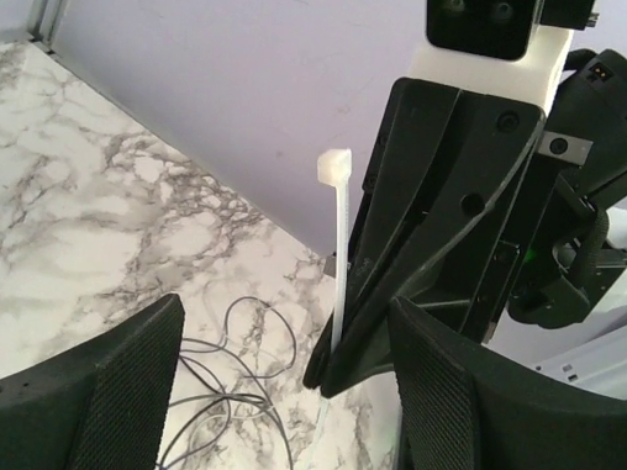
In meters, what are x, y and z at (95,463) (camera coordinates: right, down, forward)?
(-0.038, 0.039, 0.080)

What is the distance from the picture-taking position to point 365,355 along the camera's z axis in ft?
0.523

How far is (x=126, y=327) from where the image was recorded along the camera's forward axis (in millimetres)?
112

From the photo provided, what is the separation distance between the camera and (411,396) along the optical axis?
0.120m

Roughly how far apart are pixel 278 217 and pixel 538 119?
67.1 cm

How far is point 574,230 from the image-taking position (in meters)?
0.256

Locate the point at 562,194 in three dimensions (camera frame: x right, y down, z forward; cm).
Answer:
(12.3, -2.0, 24.4)

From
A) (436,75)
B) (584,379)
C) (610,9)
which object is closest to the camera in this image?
(436,75)

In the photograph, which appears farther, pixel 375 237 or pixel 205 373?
pixel 205 373

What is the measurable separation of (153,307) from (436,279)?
0.111 metres

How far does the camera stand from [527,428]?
0.206ft

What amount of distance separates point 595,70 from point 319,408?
42.5 cm

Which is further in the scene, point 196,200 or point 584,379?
point 196,200

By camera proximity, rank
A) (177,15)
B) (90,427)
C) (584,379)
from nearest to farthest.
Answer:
(90,427)
(584,379)
(177,15)

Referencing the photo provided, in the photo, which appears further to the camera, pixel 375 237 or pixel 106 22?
pixel 106 22

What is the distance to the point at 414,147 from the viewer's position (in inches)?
7.15

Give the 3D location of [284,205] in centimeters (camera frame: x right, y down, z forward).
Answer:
(-4.9, -4.9, 81.3)

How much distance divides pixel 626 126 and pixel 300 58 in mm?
532

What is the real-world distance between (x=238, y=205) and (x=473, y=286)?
553 millimetres

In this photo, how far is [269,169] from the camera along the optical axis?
30.97 inches

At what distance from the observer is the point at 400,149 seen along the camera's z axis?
183 mm

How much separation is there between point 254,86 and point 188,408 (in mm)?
477

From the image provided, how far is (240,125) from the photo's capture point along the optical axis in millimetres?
760
